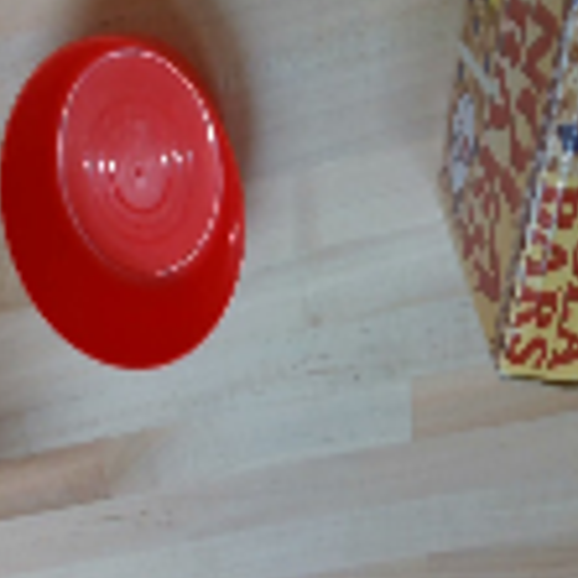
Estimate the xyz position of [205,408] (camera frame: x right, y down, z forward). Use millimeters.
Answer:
(-53, 58, 410)

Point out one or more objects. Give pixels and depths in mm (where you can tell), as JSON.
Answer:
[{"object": "red bowl", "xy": [127, 200], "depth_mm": 361}, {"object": "granola box", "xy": [538, 164]}]

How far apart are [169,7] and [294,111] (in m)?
0.075

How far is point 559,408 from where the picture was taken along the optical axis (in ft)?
1.356

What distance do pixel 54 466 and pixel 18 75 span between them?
19.1 centimetres

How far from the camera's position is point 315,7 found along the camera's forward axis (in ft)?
1.083

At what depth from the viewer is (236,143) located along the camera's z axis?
1.156 feet

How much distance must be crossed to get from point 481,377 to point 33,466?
0.293 meters

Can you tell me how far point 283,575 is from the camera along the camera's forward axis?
1.500ft

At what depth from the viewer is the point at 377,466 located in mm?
426

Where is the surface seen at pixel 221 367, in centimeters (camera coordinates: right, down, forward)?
(-4.2, 3.7, 39.9)

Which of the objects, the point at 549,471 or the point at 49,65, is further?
the point at 549,471

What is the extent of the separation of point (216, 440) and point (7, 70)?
20.5cm

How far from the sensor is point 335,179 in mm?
359

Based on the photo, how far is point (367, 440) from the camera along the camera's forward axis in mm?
419

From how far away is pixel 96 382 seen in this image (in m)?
0.402

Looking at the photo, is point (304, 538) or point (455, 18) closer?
point (455, 18)
